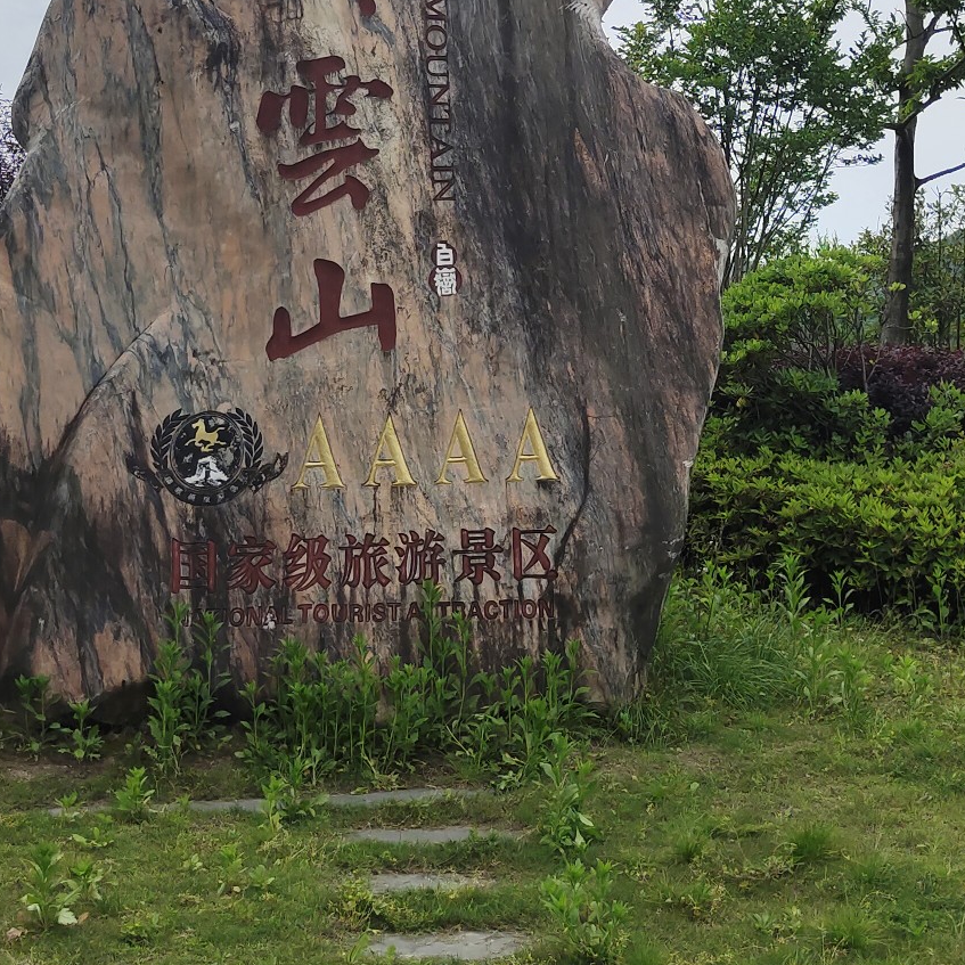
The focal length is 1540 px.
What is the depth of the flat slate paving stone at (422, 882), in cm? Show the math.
Edge pixels: (367, 885), (490, 878)
Real span ~ 32.7 cm
Apparent span = sqrt((490 - 367)**2 + (885 - 878)**2) = 123 px
Distance from the camera = focal length * real span / apparent span = 1540 * 32.7 / 123 = 409.4 cm
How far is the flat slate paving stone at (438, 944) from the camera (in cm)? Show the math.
Edge pixels: (367, 946), (529, 946)
Real span ~ 39.1 cm
Apparent span = 529 - 367 = 162 px
Distance from the camera = focal length * real span / apparent span = 1540 * 39.1 / 162 = 371.7 cm
